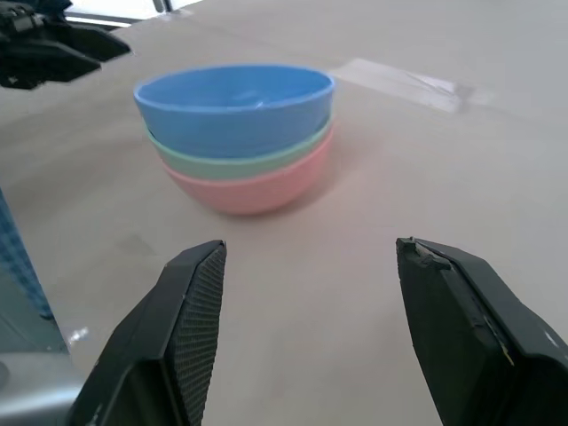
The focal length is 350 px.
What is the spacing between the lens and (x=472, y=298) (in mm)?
66

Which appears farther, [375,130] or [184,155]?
[375,130]

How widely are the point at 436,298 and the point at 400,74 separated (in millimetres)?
389

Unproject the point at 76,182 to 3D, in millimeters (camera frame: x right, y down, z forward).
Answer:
(-191, -29, 327)

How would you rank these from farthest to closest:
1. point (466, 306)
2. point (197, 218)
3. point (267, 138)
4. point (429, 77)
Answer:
1. point (429, 77)
2. point (197, 218)
3. point (267, 138)
4. point (466, 306)

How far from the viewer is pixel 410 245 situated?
9.4 centimetres

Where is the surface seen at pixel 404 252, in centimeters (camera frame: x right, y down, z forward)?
(3.4, 1.1, 9.5)

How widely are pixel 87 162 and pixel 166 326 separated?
342 mm

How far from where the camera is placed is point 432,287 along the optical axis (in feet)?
0.248

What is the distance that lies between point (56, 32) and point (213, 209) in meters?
0.222

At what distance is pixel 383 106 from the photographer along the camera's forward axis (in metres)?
0.354

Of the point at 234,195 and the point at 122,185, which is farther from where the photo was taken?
the point at 122,185

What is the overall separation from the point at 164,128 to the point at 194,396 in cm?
17.5

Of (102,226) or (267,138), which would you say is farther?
(102,226)

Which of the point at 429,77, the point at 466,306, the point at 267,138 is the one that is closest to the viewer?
the point at 466,306

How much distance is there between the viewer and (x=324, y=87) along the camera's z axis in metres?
0.254

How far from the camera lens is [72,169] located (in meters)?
0.343

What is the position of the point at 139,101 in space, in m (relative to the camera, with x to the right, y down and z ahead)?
(-0.086, -0.069, 0.216)

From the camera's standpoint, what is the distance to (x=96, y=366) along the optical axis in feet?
0.189

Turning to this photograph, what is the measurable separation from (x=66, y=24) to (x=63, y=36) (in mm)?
11

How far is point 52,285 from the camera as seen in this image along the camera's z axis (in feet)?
0.800

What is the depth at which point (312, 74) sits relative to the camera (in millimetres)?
264

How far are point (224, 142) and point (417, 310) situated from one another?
0.483 feet
